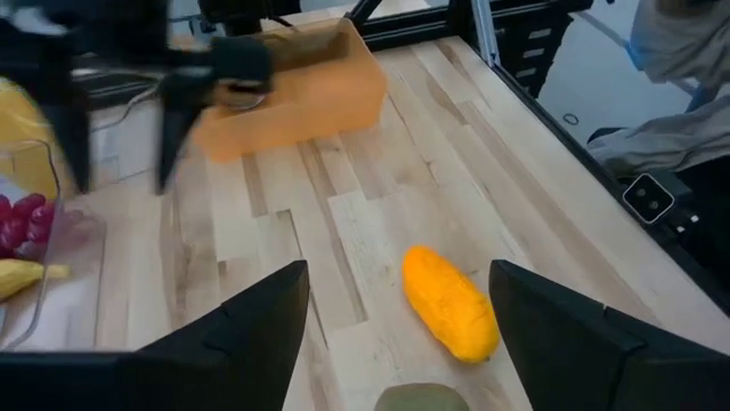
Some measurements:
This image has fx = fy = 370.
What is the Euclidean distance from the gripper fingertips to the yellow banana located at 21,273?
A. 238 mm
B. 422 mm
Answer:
B
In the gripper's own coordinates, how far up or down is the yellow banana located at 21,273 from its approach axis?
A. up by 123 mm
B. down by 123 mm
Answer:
B
